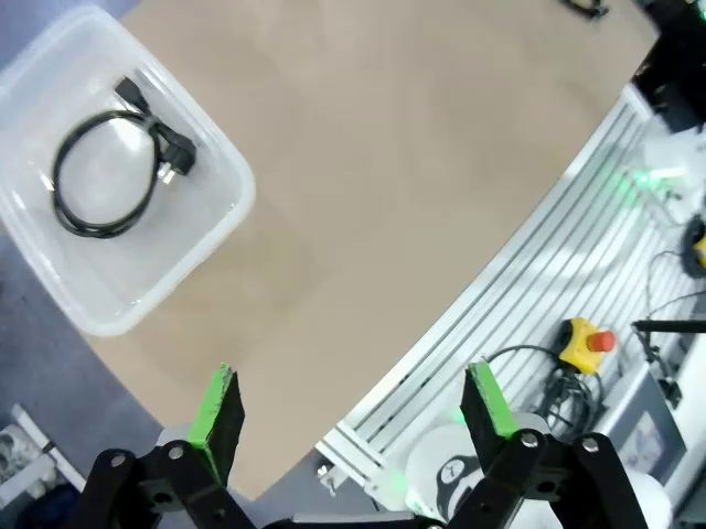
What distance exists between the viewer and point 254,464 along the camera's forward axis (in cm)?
41.7

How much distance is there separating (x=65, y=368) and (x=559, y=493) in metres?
1.524

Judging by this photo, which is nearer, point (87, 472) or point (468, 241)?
point (468, 241)

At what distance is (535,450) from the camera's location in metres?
0.092

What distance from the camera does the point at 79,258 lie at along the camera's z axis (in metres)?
0.371

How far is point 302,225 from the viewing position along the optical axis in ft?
1.452

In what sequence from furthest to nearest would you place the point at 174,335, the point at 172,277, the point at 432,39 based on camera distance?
the point at 432,39 → the point at 174,335 → the point at 172,277

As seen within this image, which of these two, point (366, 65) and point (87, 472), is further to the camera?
point (87, 472)

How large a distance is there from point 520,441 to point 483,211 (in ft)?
1.390

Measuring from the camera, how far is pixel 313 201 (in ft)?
1.464

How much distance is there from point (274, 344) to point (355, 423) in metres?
0.242

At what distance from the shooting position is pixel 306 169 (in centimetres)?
44.7

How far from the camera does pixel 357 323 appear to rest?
448 millimetres

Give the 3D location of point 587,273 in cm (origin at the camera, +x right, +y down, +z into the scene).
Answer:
(45.2, 0.2, 67.9)

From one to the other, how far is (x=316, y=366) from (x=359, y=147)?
0.259 metres

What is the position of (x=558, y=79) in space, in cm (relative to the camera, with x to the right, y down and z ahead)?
(32.6, -30.5, 52.2)

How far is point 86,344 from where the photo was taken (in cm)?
115.9

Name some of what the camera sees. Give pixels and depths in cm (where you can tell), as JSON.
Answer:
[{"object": "clear plastic bin", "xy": [210, 237]}, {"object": "yellow stop button", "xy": [585, 341], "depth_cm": 60.1}]
